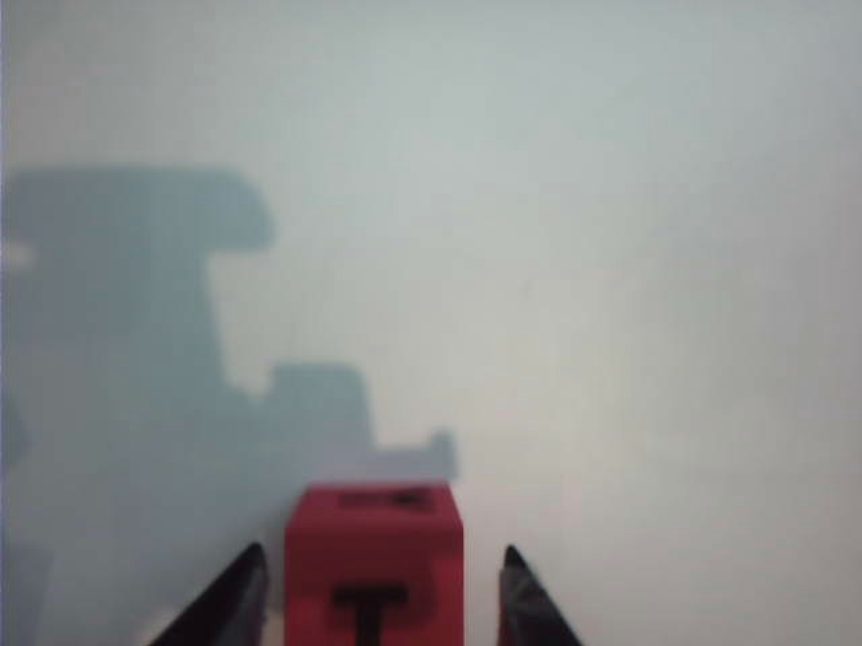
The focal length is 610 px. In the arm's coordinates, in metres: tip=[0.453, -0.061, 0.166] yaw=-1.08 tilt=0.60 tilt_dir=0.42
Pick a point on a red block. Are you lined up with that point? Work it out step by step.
Red block: at (372, 551)
Spot straight below the gripper: (395, 461)
Offset right in the image ≈ -0.004 m
Offset up in the image ≈ -0.018 m
Image right, in the arm's axes = (cos(yaw), sin(yaw)) = (cos(-1.08), sin(-1.08)) = (0.471, -0.882)
Image up, in the arm's axes = (-sin(yaw), cos(yaw)) = (0.882, 0.471)
Move = offset right · image right + offset up · image up = -0.004 · (0.471, -0.882) + (-0.018) · (0.882, 0.471) = (-0.018, -0.005) m
New position = tip + move = (0.453, -0.061) + (-0.018, -0.005) = (0.435, -0.066) m
Distance to move = √((-0.018)² + (-0.005)²) = 0.019 m
Lined up (within 0.02 m)? 0.019 < 0.02, so yes
